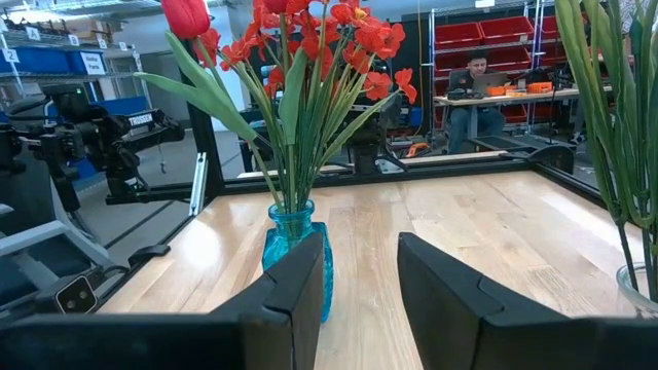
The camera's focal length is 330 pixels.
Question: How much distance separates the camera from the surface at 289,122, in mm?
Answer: 294 mm or so.

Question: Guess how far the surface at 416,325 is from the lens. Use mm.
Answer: Looks like 87 mm.

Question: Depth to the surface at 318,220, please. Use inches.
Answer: It's roughly 23.5 in from the lens.

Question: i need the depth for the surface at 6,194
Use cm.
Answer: 86.0 cm from the camera.

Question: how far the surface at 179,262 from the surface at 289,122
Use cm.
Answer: I get 32.9 cm.

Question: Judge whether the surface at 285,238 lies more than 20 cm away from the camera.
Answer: yes

